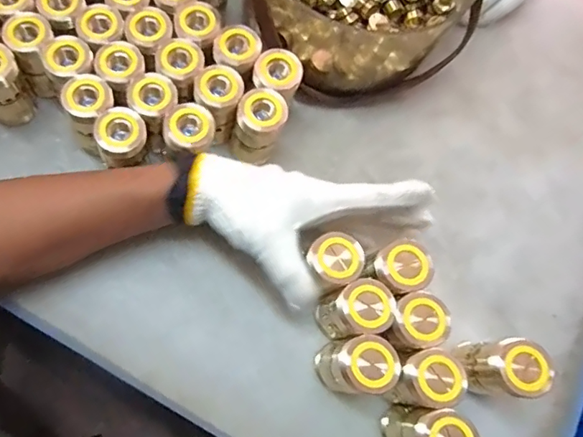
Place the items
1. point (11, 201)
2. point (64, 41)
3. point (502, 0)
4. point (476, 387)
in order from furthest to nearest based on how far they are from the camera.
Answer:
point (502, 0), point (476, 387), point (64, 41), point (11, 201)

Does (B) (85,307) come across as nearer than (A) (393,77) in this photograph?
Yes

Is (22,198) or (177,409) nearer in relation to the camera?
(22,198)

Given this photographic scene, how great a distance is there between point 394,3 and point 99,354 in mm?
437

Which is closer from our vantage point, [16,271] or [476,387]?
[16,271]

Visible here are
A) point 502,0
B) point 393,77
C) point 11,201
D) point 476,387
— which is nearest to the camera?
point 11,201

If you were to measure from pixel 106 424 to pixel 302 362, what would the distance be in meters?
0.744

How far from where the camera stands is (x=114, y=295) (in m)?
0.399

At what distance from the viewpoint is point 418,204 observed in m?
0.398

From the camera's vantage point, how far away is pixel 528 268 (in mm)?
486

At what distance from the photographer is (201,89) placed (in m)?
0.402

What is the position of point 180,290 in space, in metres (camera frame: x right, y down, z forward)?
(-0.099, 0.064, 0.410)

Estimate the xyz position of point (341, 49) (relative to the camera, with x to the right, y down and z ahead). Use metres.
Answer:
(0.043, -0.160, 0.473)

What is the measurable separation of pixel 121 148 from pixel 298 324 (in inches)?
8.31

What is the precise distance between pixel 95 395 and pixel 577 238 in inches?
35.44

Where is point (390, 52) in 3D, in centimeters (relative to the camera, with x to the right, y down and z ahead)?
(8.6, -15.3, 46.8)

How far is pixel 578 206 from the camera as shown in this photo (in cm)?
51.6

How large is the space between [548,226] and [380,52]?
226 millimetres

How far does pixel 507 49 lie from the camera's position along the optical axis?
1.825 ft

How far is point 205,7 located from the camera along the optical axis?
42.2cm

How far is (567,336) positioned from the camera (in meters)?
0.477

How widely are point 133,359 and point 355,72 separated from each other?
12.93 inches

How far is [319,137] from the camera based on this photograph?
0.480 metres
